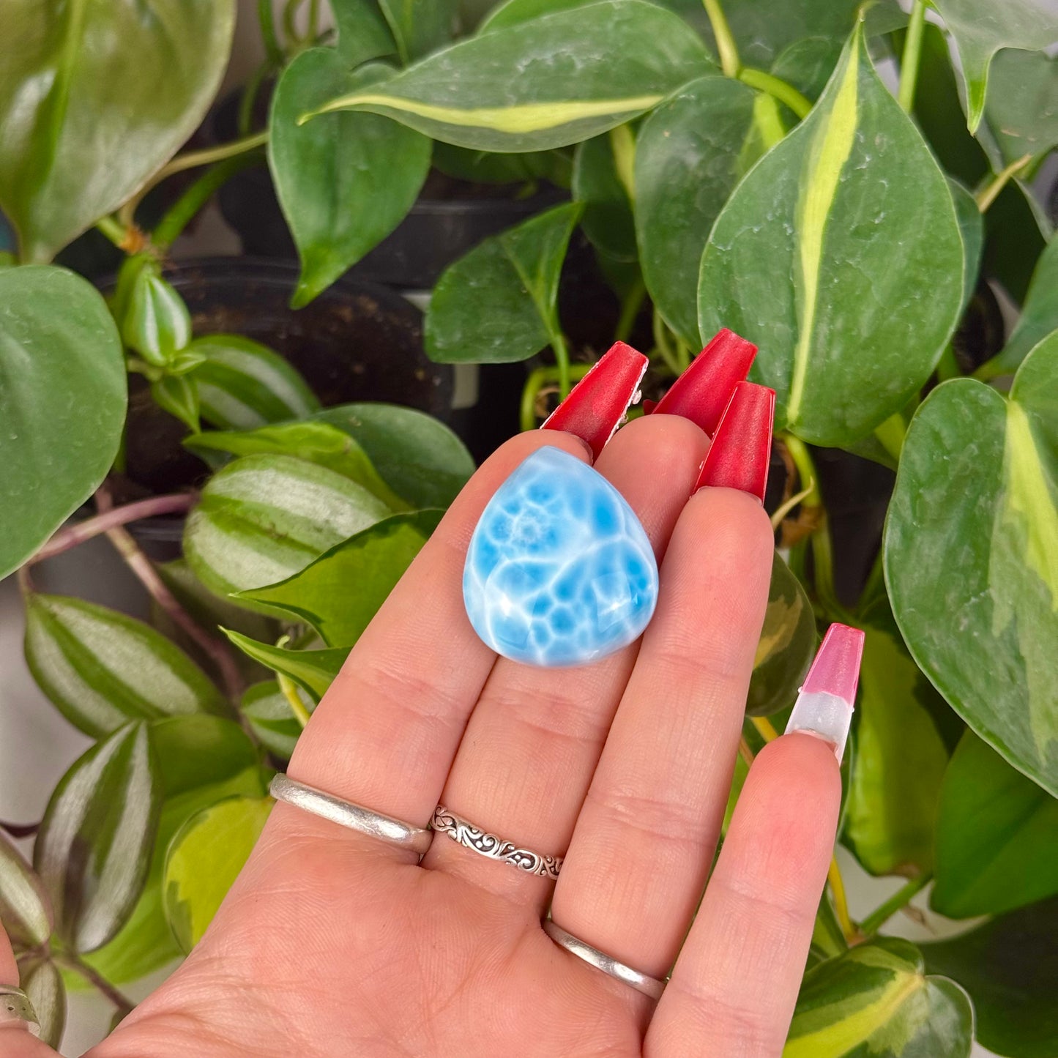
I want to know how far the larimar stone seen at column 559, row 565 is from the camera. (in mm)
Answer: 181 millimeters
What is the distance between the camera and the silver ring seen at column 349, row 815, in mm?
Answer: 180 millimeters
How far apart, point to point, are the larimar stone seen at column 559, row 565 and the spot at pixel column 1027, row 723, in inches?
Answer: 2.2 inches
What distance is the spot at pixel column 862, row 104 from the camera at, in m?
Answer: 0.177 meters
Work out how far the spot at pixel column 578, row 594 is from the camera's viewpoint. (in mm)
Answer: 180 millimeters
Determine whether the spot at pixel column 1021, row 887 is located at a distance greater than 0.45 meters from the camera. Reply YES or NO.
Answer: NO
